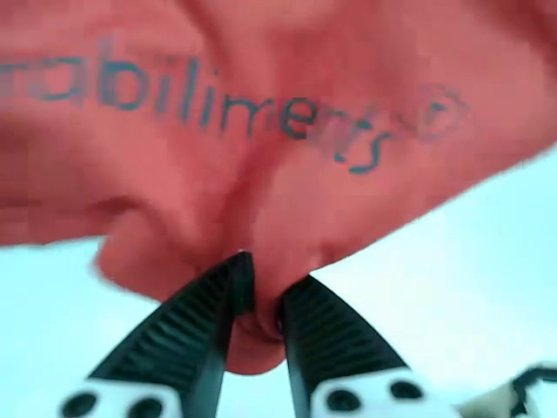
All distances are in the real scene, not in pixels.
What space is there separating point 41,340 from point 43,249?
0.179 feet

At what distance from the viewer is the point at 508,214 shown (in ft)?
0.557

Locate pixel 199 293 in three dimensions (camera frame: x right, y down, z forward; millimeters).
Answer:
(-22, 23, 109)

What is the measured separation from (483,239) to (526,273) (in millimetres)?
31

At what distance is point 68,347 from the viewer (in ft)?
0.646

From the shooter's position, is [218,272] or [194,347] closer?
[194,347]

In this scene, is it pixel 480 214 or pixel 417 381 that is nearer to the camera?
pixel 417 381

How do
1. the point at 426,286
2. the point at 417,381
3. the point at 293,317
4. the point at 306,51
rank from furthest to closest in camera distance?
the point at 426,286 > the point at 306,51 > the point at 293,317 > the point at 417,381

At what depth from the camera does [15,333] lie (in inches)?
7.55

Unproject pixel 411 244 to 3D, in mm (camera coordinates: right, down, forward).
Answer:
(59, 15, 175)

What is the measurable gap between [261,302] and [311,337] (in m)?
0.033

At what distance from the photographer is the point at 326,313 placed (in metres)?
0.105

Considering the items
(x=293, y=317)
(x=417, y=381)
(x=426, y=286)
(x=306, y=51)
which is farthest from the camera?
(x=426, y=286)

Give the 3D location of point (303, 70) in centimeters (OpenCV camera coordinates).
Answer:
(0.9, -5.0, 14.1)

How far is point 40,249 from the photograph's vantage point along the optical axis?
17.1 centimetres

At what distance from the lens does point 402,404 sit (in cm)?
7.1

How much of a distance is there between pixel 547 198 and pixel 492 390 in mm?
119

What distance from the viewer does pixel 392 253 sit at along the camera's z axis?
178mm

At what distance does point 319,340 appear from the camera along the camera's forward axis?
3.71 inches

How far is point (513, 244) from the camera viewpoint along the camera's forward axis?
6.96 inches

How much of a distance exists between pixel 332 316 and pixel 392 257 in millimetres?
84

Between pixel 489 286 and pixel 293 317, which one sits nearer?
pixel 293 317

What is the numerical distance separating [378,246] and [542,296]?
0.089 m
